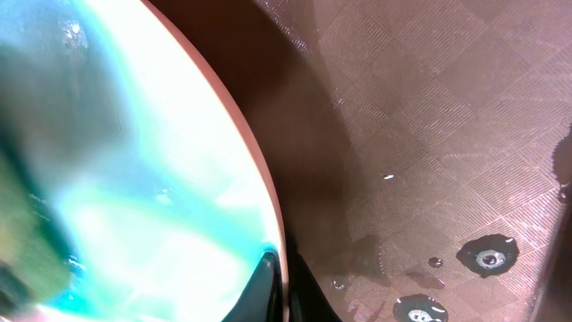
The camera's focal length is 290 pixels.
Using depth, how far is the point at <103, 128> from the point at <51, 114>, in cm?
2.3
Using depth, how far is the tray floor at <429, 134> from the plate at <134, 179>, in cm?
9.4
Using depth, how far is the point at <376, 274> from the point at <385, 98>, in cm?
5.5
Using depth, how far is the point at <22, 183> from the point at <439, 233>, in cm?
16.2
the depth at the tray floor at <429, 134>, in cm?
6.9
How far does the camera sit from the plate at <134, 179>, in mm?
101
